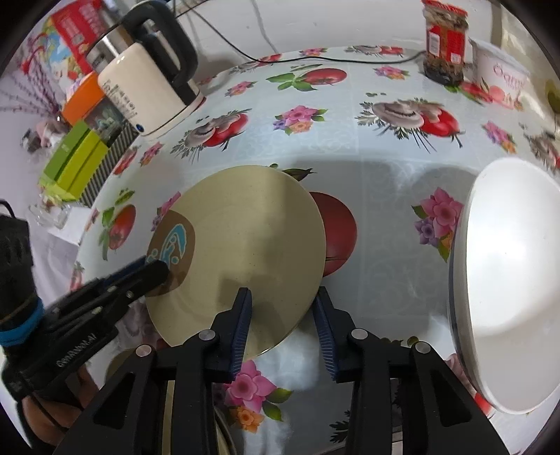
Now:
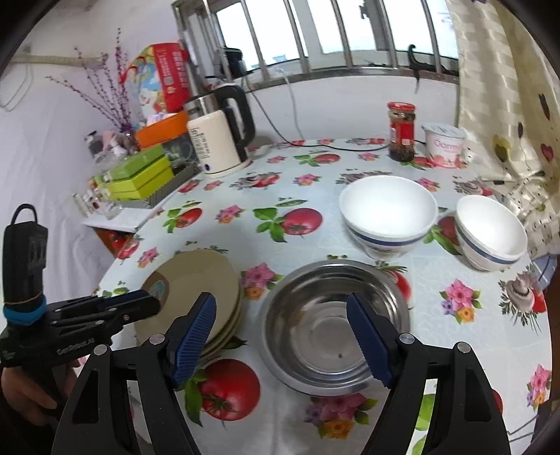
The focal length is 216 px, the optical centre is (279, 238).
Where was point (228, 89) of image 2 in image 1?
[140, 9]
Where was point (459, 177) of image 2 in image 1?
[525, 128]
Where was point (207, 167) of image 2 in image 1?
[140, 127]
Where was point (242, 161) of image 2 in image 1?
[188, 103]
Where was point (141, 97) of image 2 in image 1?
[54, 73]
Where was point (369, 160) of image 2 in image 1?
[395, 78]
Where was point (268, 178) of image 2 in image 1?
[229, 123]
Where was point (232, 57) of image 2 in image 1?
out of view
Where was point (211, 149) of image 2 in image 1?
[135, 102]
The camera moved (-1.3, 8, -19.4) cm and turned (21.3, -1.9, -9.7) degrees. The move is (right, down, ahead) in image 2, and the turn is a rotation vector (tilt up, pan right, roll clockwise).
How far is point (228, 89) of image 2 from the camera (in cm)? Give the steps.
Match in image 1: (140, 9)
Lens distortion: too large to triangulate
Estimated depth ≈ 41.6 cm
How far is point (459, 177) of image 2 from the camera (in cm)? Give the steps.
Match in image 1: (525, 128)
Lens distortion: too large to triangulate
Estimated depth ≈ 32.8 cm
